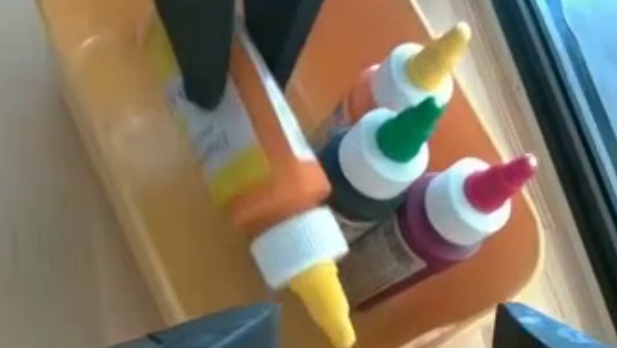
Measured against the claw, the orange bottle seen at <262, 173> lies left.
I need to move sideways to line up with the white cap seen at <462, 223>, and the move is 1.2in to the right.
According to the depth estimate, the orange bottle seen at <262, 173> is 6.9in from the camera.
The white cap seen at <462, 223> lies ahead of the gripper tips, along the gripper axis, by 3.7in.
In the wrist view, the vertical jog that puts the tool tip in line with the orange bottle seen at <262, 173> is 0.3in up.
